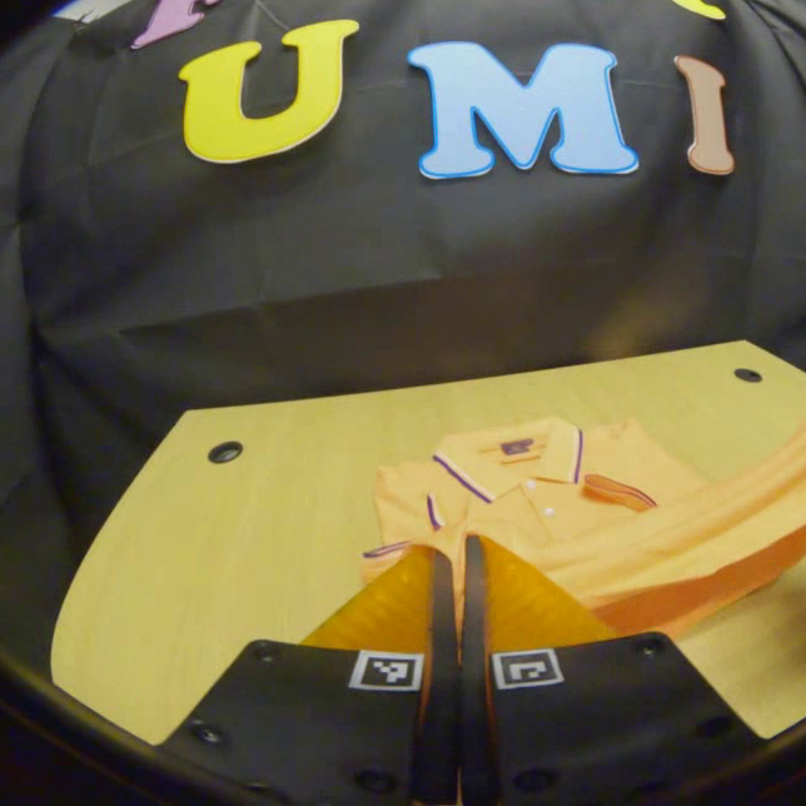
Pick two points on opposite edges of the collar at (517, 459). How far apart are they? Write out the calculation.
Actual size ~ 15.3 cm
Endpoints: (448, 471), (582, 448)
Size in the image = sqrt((582 - 448)**2 + (471 - 448)**2) = 136 px
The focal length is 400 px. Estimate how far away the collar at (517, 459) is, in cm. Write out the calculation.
Distance = focal length * actual size / size in the image = 400 * 15.3 / 136 = 45.0 cm
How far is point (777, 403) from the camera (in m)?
0.47
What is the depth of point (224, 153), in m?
0.47
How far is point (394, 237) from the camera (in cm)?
55.9
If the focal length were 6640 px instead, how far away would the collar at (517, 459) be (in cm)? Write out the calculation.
Distance = focal length * actual size / size in the image = 6640 * 15.3 / 136 = 747.0 cm
